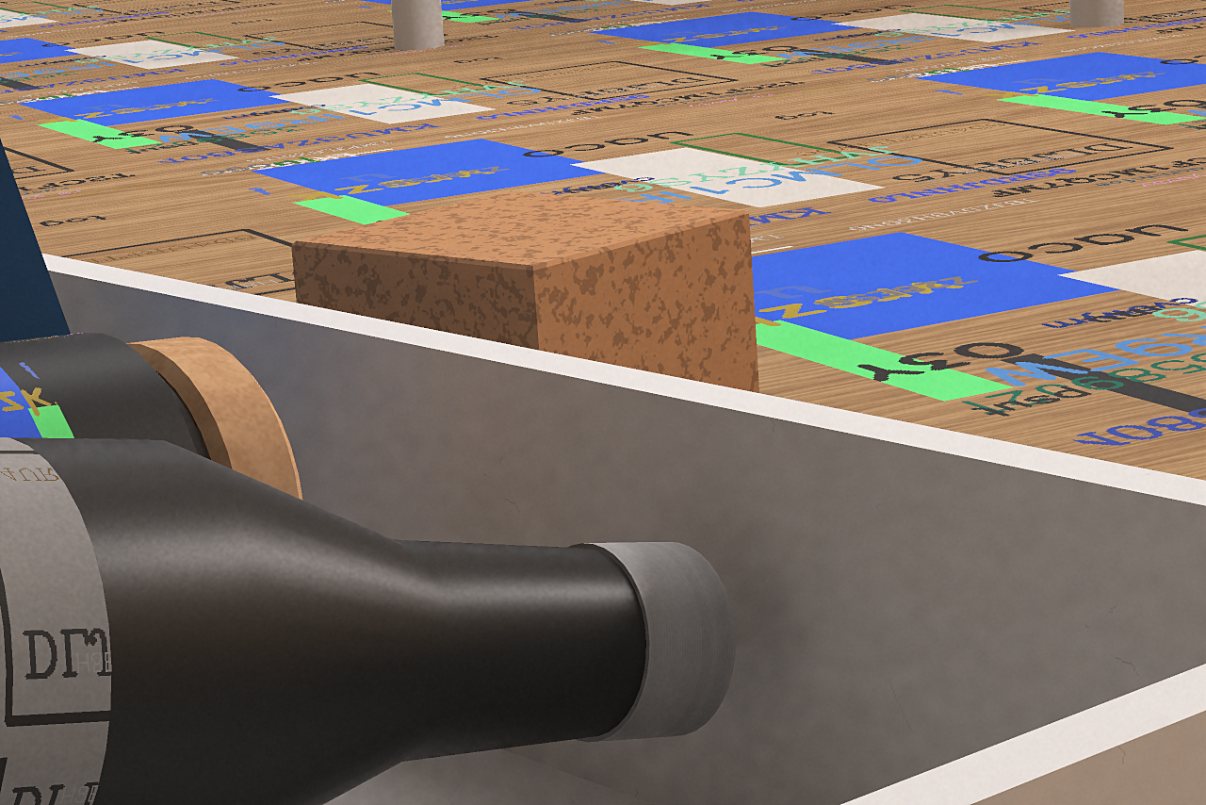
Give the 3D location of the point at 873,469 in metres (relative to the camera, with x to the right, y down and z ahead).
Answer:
(0.040, 0.010, 0.446)

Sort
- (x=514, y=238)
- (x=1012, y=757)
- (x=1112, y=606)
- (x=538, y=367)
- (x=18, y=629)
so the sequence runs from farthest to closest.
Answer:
(x=514, y=238), (x=538, y=367), (x=1112, y=606), (x=18, y=629), (x=1012, y=757)

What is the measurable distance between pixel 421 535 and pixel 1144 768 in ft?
0.81

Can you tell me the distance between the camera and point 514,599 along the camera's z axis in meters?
0.43

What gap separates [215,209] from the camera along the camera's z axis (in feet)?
3.85

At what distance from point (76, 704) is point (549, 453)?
0.511ft

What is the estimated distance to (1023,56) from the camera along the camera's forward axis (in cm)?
146.6

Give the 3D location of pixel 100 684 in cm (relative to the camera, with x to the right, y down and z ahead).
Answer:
(-6.1, 3.4, 36.7)

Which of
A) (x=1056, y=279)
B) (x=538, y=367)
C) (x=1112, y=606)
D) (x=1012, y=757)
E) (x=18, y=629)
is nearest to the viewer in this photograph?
(x=1012, y=757)

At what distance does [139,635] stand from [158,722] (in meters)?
0.01

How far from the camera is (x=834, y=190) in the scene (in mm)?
1117

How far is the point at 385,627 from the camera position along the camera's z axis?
405mm

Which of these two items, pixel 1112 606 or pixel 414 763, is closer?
pixel 1112 606

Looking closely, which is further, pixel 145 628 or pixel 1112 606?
pixel 1112 606

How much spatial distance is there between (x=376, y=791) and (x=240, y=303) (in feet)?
0.36

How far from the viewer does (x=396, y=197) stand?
1.17 m

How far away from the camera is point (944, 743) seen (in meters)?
0.45

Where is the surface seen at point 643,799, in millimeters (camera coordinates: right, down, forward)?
(7, 67, 507)

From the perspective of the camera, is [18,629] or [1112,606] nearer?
[18,629]

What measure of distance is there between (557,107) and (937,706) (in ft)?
3.19

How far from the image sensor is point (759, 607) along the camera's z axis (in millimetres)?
473

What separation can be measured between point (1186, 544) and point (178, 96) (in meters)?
1.19

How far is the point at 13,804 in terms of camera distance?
1.192ft
